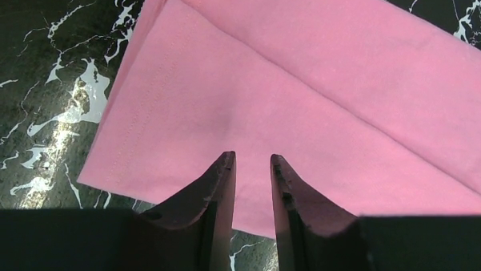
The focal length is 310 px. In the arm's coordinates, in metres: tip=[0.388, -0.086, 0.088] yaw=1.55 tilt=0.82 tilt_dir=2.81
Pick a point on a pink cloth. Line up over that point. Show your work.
Pink cloth: pixel (258, 55)
Where the gripper would land: (221, 140)
Offset right in the image ≈ 0.026 m
Offset up in the image ≈ 0.059 m
Image right, in the arm's axes = (cos(yaw), sin(yaw)) = (cos(1.55), sin(1.55)) = (0.021, 1.000)
Image up, in the arm's axes = (-sin(yaw), cos(yaw)) = (-1.000, 0.021)
Move = offset right × image right + offset up × image up = 0.026 × (0.021, 1.000) + 0.059 × (-1.000, 0.021) = (-0.058, 0.027) m
New position = tip + move = (0.388, -0.086) + (-0.058, 0.027) = (0.330, -0.059) m
Length of the move = √((-0.058)² + 0.027²) = 0.064 m
Lined up before moving (within 0.02 m)? 0.064 ≥ 0.02, so no
